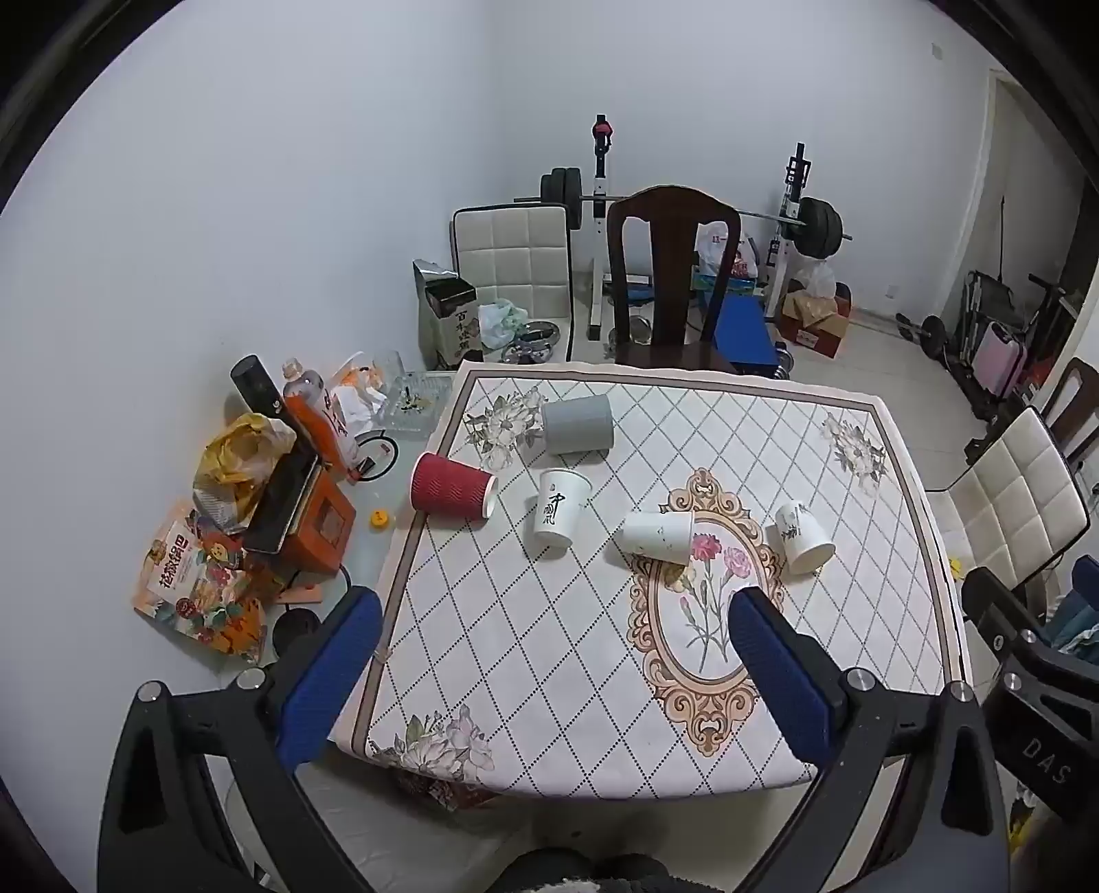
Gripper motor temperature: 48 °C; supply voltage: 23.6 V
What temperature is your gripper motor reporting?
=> 48 °C
Is it the red ribbed cup at 450,490 or the dark wooden chair at 673,275 that's closer to the camera?
=> the red ribbed cup
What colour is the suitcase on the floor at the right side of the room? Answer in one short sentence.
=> The suitcase is pink.
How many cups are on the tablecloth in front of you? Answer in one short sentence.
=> There are five cups on the tablecloth.
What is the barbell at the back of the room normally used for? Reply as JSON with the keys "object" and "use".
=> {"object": "barbell", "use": "weight training"}
What's the actual width across the red ribbed cup at 450,490?
=> around 7.9 cm
